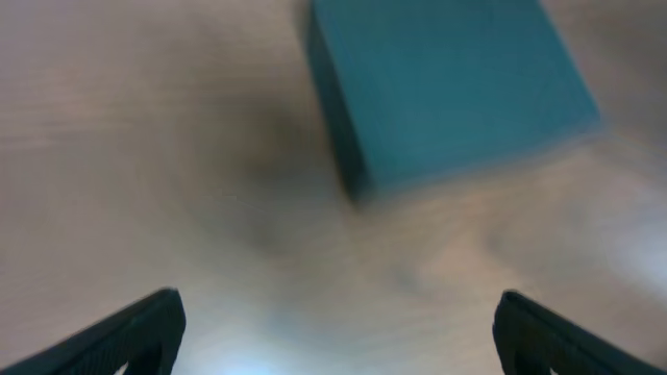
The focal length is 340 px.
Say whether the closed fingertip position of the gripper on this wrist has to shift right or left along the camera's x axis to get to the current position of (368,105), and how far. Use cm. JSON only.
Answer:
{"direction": "right", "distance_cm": 2.5}

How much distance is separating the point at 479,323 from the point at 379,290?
0.09 metres

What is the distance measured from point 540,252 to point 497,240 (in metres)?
0.04

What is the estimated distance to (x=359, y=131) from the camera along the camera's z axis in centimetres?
24.4

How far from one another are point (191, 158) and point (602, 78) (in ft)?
1.54

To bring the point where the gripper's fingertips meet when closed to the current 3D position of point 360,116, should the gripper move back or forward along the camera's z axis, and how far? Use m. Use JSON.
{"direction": "forward", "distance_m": 0.153}

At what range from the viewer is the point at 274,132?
1.070ft

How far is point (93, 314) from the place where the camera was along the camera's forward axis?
26.2 cm

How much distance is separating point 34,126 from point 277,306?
0.27 meters

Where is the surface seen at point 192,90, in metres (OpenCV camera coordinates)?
(-0.140, -0.096, 0.328)

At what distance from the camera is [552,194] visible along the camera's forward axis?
1.128 feet

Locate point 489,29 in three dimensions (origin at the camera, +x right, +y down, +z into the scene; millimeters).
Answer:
(130, -135, 286)

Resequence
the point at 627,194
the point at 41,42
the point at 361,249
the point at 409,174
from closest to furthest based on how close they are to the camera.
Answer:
the point at 409,174
the point at 361,249
the point at 41,42
the point at 627,194

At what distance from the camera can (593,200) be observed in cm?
34.7

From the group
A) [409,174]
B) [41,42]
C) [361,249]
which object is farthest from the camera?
[41,42]

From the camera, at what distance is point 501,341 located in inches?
3.56

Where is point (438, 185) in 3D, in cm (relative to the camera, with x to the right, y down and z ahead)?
(9.9, -0.3, 33.1)

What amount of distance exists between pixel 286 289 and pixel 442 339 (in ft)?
0.46

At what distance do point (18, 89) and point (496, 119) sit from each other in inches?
16.54

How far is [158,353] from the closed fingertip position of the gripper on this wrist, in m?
0.05

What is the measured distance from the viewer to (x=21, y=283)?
262mm

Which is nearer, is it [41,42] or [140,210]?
[140,210]

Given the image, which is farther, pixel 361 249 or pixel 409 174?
pixel 361 249

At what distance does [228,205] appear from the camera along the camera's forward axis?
0.30 m

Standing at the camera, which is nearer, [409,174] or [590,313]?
[409,174]

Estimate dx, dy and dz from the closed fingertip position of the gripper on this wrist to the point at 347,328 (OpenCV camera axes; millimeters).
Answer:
(10, 83, 187)

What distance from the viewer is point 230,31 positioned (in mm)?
354
